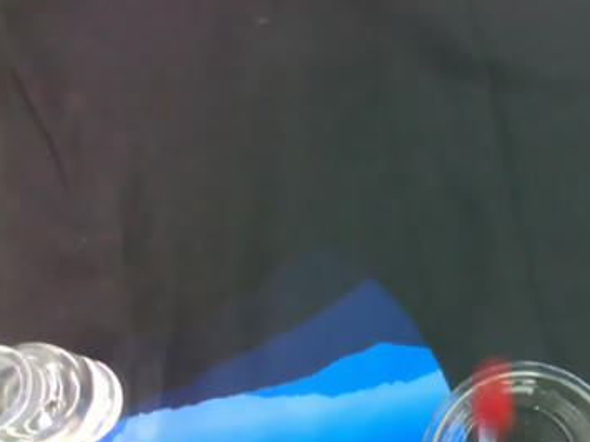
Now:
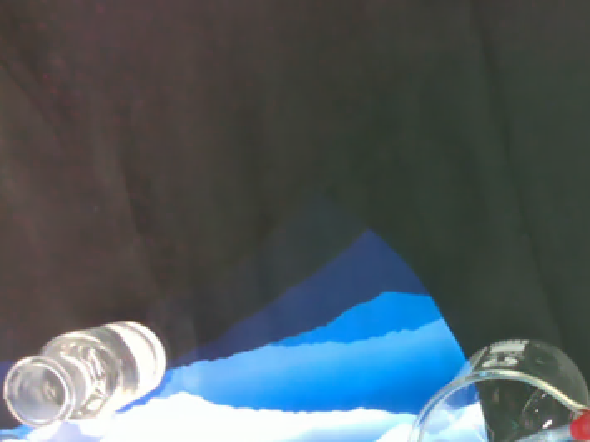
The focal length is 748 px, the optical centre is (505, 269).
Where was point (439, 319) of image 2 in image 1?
[436, 371]
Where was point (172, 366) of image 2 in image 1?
[127, 414]
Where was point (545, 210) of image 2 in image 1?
[550, 269]
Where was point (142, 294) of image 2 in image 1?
[112, 332]
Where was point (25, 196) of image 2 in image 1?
[8, 224]
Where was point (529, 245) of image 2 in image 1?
[532, 302]
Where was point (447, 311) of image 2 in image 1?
[445, 363]
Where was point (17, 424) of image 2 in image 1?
out of view
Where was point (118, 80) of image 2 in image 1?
[137, 122]
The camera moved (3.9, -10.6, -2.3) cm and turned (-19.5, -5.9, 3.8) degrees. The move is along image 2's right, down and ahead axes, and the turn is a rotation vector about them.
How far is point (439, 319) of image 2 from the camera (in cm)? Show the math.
Match in image 1: (436, 371)
Lens distortion: small
Without the rotation = (436, 371) rotated by (19.5, 5.9, -3.8) degrees = (512, 116)
Parallax in y = 116 − 319 = -203 px
Pixels from centre = 116 − 269 = -153 px
Depth = (focal length × move down − pixels from centre × move ahead) / parallax = (748 × (-10.6) − (-153) × (-2.3)) / (-203) = (-7928.8 − 351.9) / (-203) = -8280.7 / (-203) = 40.8 cm
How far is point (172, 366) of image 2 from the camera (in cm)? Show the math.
Match in image 1: (127, 414)
Lens distortion: small
Without the rotation = (127, 414) rotated by (19.5, 5.9, -3.8) degrees = (225, 177)
Parallax in y = 177 − 366 = -189 px
Pixels from centre = 177 − 269 = -92 px
Depth = (focal length × move down − pixels from centre × move ahead) / parallax = (748 × (-10.6) − (-92) × (-2.3)) / (-189) = (-7928.8 − 211.6) / (-189) = -8140.4 / (-189) = 43.1 cm
